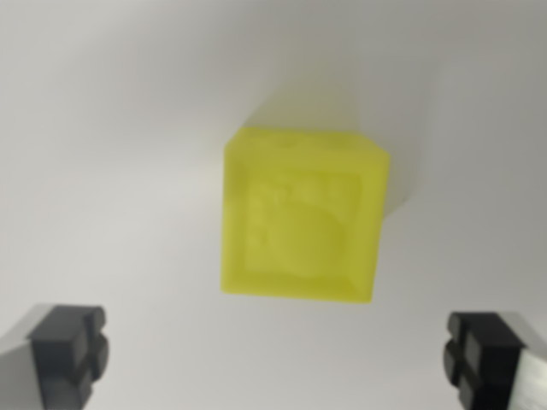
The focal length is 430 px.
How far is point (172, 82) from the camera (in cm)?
18.2
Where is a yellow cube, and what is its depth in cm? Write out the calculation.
Pixel: (304, 191)
Edges: (224, 208), (382, 219)
Apparent size = √((382 - 224)² + (219 - 208)²) = 158 px
Physical size ≈ 5.3 cm
Depth = focal length × physical size / apparent size = 430 × 5.3 / 158 = 14.4 cm
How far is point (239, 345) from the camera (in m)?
0.22
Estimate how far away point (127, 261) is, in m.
0.20
